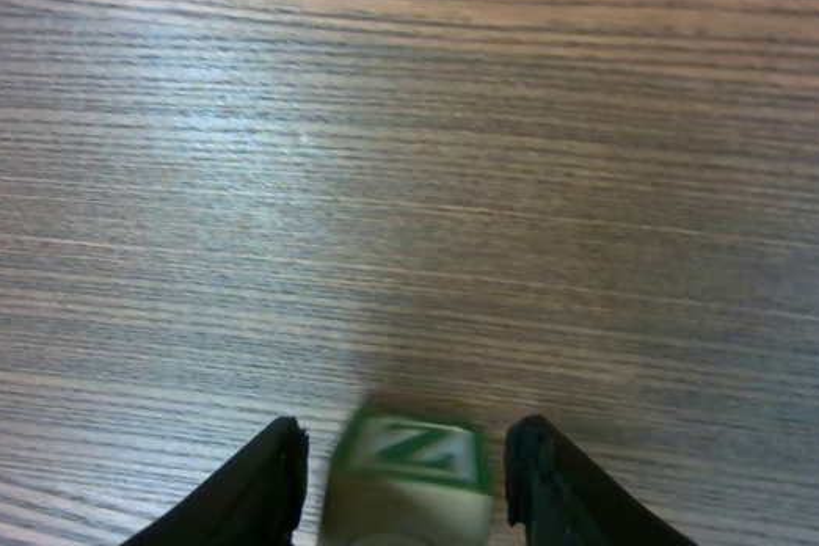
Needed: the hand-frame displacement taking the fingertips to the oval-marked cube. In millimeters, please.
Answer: Right: 0 mm, down: 1 mm and back: 8 mm.
